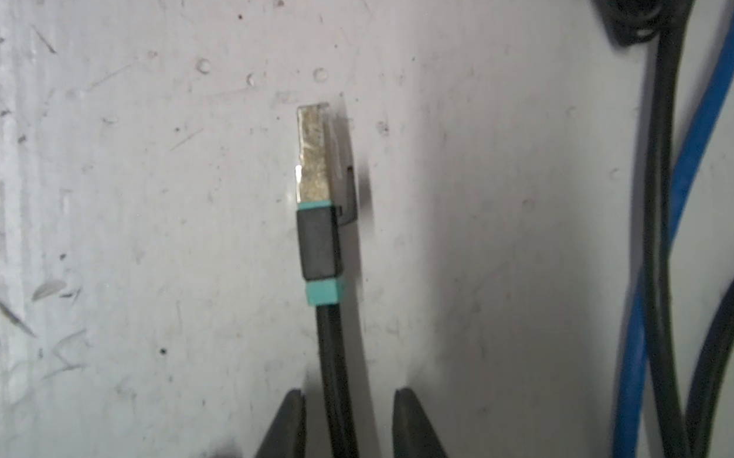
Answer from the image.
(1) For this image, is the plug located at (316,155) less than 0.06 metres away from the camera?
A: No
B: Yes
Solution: A
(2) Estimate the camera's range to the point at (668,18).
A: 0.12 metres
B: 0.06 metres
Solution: A
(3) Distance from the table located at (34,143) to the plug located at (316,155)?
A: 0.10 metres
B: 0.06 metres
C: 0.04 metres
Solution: B
